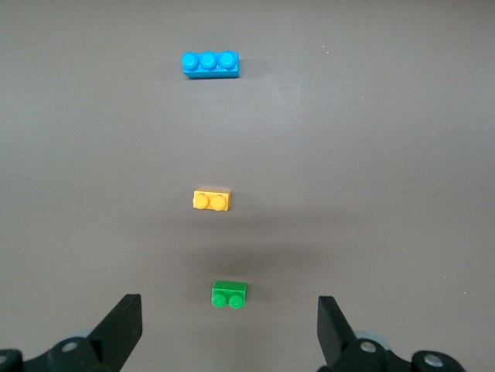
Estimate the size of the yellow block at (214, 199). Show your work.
Physical span: about 6.2 cm
Edges: (193, 198), (229, 201)
Apparent span = sqrt((229 - 193)^2 + (201 - 198)^2) = 36 px
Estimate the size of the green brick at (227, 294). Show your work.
Physical span: about 6.2 cm
Edges: (212, 293), (245, 296)
Apparent span = sqrt((245 - 212)^2 + (296 - 293)^2) = 33 px
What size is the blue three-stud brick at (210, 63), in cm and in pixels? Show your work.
Physical span: about 9.2 cm
Edges: (182, 65), (237, 63)
Apparent span = sqrt((237 - 182)^2 + (65 - 63)^2) = 55 px
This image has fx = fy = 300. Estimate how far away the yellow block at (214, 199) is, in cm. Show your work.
Distance = focal length * physical span / apparent span = 300 * 6.2 / 36 = 51.7 cm
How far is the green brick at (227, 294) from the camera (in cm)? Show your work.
Distance = focal length * physical span / apparent span = 300 * 6.2 / 33 = 56.4 cm
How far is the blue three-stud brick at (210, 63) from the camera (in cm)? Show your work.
Distance = focal length * physical span / apparent span = 300 * 9.2 / 55 = 50.2 cm
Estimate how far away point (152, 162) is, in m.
0.570
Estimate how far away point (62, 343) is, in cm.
11.5
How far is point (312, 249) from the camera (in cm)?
58.2
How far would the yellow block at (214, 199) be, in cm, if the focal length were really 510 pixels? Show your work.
Distance = focal length * physical span / apparent span = 510 * 6.2 / 36 = 87.8 cm
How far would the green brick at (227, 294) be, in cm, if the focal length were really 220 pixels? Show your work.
Distance = focal length * physical span / apparent span = 220 * 6.2 / 33 = 41.3 cm
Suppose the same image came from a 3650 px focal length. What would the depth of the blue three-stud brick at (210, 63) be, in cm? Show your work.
Distance = focal length * physical span / apparent span = 3650 * 9.2 / 55 = 610.5 cm
